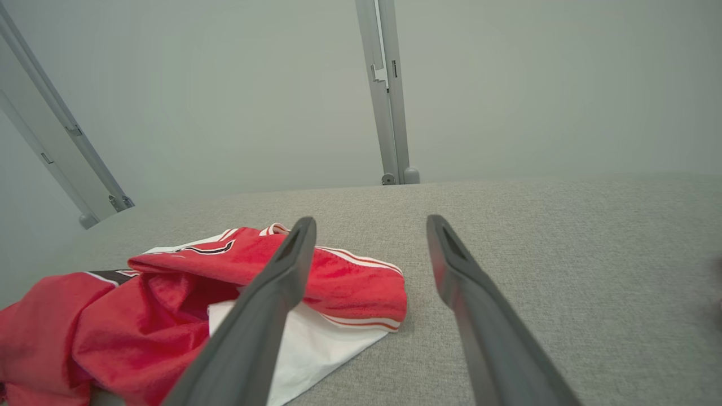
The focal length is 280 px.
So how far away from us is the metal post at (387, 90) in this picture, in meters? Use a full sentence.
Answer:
The metal post at (387, 90) appears at a camera distance of 0.630 m.
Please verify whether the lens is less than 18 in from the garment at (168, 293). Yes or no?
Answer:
Yes.
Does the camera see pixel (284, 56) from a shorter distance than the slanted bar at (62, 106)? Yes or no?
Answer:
Yes.
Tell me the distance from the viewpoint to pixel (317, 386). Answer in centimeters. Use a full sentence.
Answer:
Pixel (317, 386) sits 18.7 cm from the camera.
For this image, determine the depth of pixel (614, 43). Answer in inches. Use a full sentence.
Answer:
Pixel (614, 43) appears at a camera distance of 19.2 in.
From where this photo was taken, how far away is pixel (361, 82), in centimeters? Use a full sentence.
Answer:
Relative to the camera, pixel (361, 82) sits at a depth of 62.0 cm.
